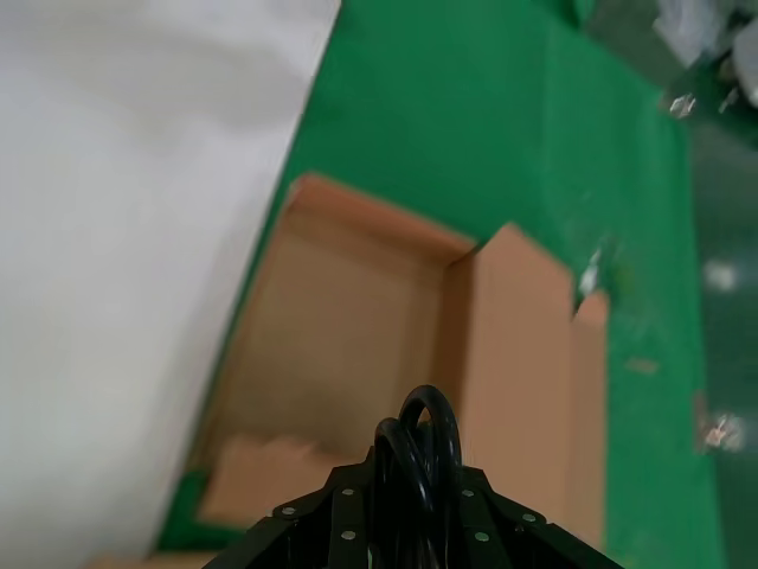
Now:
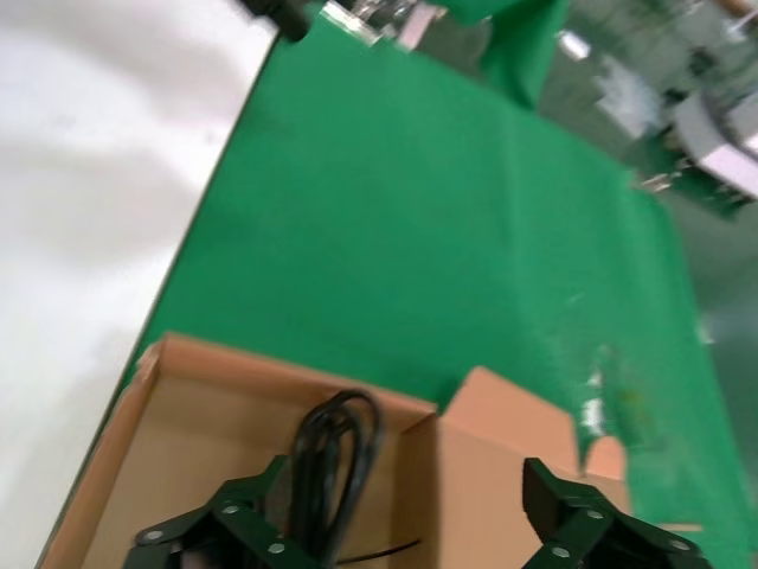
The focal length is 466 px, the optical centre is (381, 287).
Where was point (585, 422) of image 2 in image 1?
[583, 285]
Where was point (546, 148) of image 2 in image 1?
[584, 65]
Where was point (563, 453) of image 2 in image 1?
[562, 301]
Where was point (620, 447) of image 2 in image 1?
[606, 306]
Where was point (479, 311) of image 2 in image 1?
[510, 193]
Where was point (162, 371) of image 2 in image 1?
[294, 203]
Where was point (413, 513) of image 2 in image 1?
[454, 313]
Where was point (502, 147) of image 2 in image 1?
[545, 61]
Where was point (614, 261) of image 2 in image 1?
[627, 168]
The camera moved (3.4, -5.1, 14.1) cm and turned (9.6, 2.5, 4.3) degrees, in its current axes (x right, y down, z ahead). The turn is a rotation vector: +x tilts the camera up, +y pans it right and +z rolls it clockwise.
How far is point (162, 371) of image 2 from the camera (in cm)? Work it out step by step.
Match in image 1: (294, 203)
Lens distortion: small
With the camera's turn undone = (294, 203) rotated by (-9.6, -2.5, -4.3) degrees = (271, 289)
Disparity in x = 271 - 162 = 109 px
Pixels from centre = 271 - 381 = -110 px
Depth = (focal length · move right - pixels from centre · move ahead) / disparity = (466 · 3.4 - (-110) · 14.1) / 109 = (1584.4 - (-1551)) / 109 = 3135.4 / 109 = 28.8 cm
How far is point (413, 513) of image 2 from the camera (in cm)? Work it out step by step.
Match in image 1: (454, 313)
Lens distortion: small
With the camera's turn undone = (454, 313) rotated by (-9.6, -2.5, -4.3) degrees = (439, 387)
Disparity in y = 387 - 513 = -126 px
Pixels from centre = 387 - 287 = 100 px
Depth = (focal length · move down - pixels from centre · move ahead) / disparity = (466 · (-5.1) - 100 · 14.1) / (-126) = (-2376.6 - 1410) / (-126) = -3786.6 / (-126) = 30.1 cm
